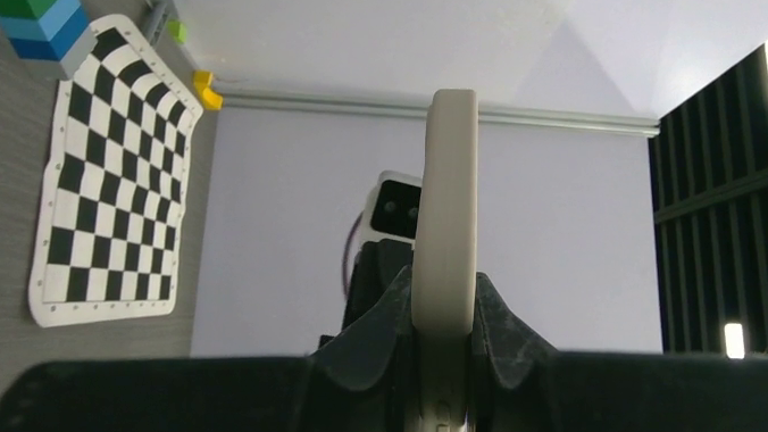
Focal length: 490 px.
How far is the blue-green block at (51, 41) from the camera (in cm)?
42.5
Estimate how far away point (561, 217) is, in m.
1.05
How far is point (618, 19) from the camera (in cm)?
74.4
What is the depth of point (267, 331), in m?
0.91
